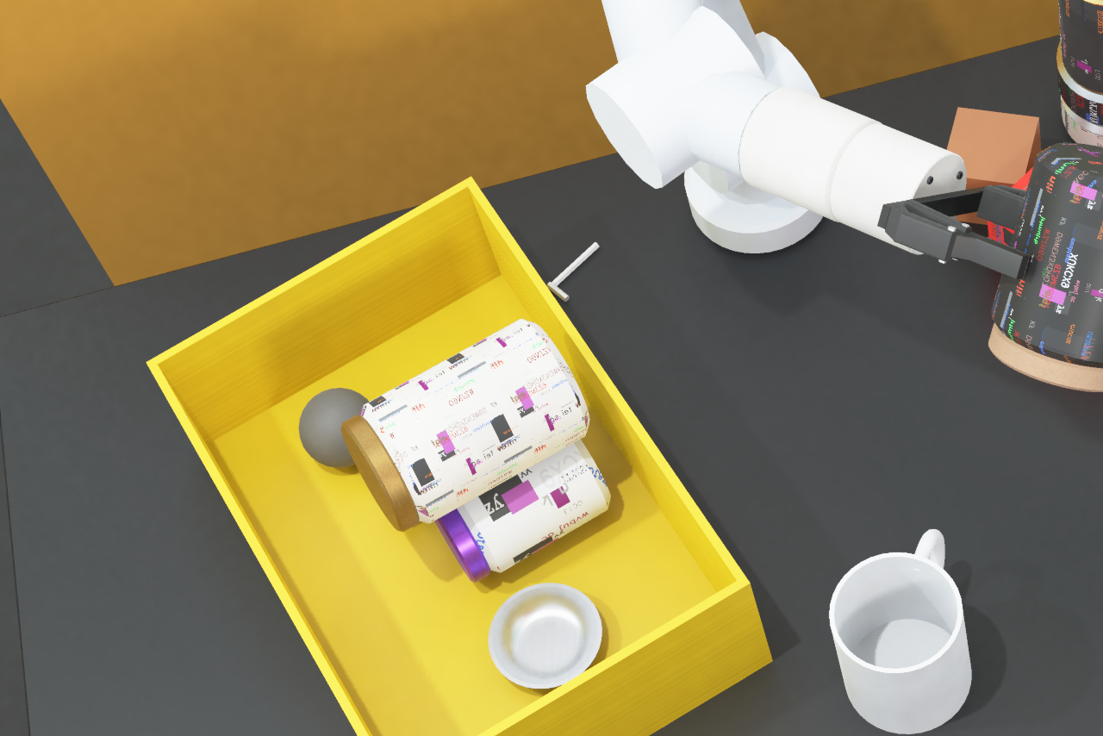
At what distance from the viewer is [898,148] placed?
1626 mm

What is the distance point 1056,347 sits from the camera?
5.092ft

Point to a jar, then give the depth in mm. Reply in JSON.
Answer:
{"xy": [526, 512], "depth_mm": 1875}

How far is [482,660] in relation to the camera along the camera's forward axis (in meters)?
1.895

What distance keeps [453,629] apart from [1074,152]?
0.582 m

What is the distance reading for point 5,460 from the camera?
6.736 ft

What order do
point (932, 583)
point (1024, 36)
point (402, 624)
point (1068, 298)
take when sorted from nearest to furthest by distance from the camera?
point (1068, 298), point (932, 583), point (402, 624), point (1024, 36)

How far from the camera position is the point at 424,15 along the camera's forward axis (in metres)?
2.395

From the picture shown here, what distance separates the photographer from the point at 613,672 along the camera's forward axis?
175.4cm

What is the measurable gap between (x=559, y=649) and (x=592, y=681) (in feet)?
0.450

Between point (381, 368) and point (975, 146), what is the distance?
45.4cm

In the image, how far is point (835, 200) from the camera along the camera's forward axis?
1643 millimetres

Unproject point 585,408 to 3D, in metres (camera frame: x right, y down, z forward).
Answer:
(0.022, 0.026, 1.836)

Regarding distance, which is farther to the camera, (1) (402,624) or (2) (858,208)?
(1) (402,624)

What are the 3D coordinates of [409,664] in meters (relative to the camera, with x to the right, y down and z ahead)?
(-0.097, 0.202, 1.904)

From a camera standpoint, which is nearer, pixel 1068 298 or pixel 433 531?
pixel 1068 298

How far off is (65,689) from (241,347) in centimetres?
26.8

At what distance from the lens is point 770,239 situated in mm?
2001
